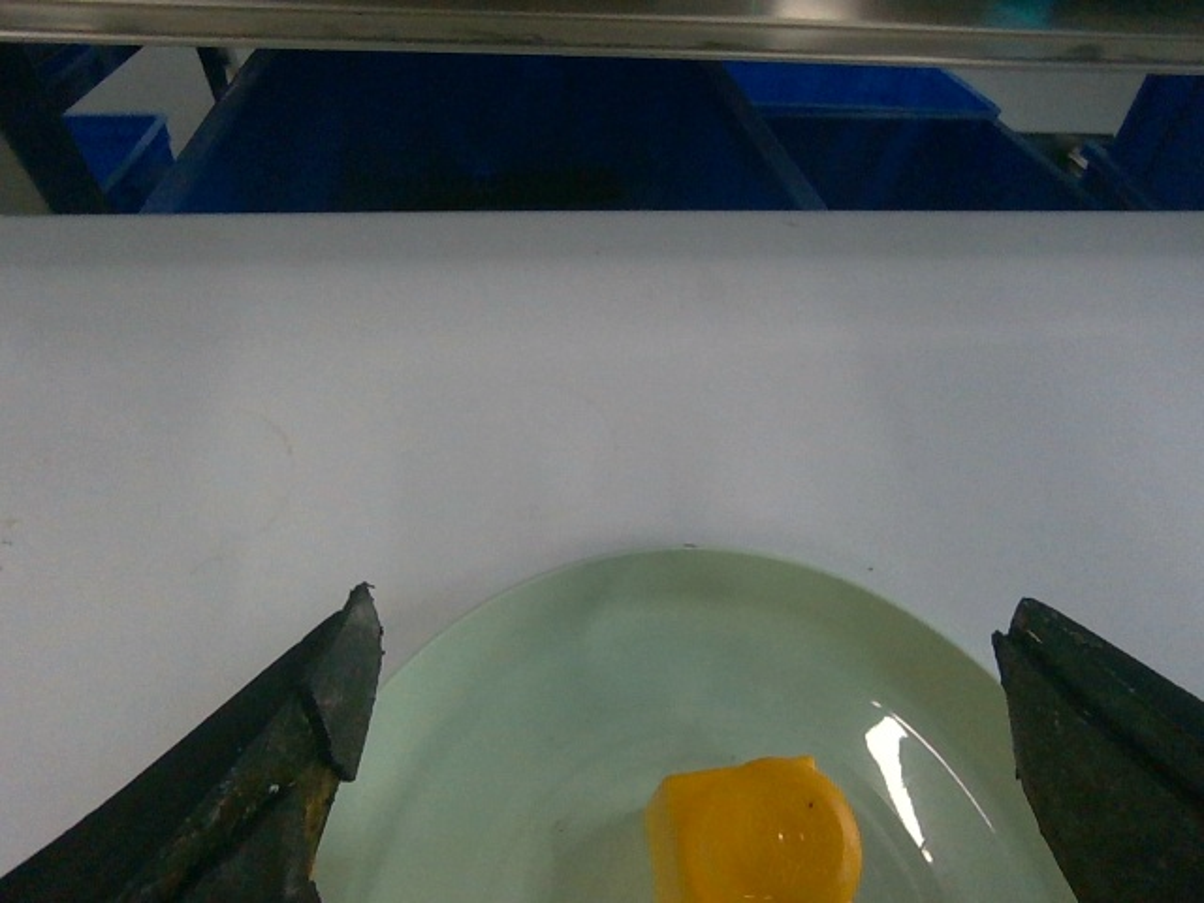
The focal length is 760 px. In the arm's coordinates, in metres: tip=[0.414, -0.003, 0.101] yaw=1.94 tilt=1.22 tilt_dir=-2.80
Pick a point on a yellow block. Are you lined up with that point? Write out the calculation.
Yellow block: pixel (753, 856)
Going straight down, the gripper lands at: (634, 825)
Offset right in the image ~ 0.016 m
Offset up in the image ~ -0.017 m
Image right, in the arm's axes = (cos(yaw), sin(yaw)) = (cos(1.94), sin(1.94)) = (-0.361, 0.933)
Image up, in the arm's axes = (-sin(yaw), cos(yaw)) = (-0.933, -0.361)
Move = offset right * image right + offset up * image up = 0.016 * (-0.361, 0.933) + (-0.017) * (-0.933, -0.361) = (0.010, 0.021) m
New position = tip + move = (0.414, -0.003) + (0.010, 0.021) = (0.424, 0.018) m
Distance to move = sqrt(0.010**2 + 0.021**2) = 0.023 m
Lined up (within 0.02 m)? 0.023 >= 0.02, so no
